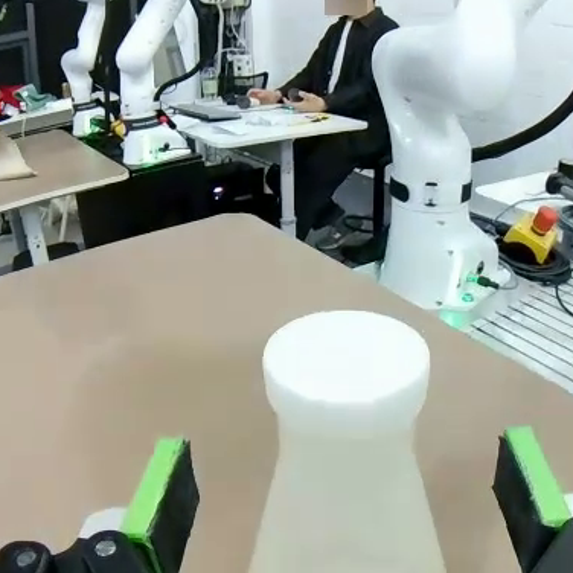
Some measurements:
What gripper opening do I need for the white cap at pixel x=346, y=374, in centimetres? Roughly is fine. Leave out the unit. 5
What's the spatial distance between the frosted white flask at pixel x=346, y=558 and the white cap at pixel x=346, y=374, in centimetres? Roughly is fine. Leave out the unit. 7
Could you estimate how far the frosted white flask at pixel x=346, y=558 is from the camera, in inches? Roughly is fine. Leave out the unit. 7
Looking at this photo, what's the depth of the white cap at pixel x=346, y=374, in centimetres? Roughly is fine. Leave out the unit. 16
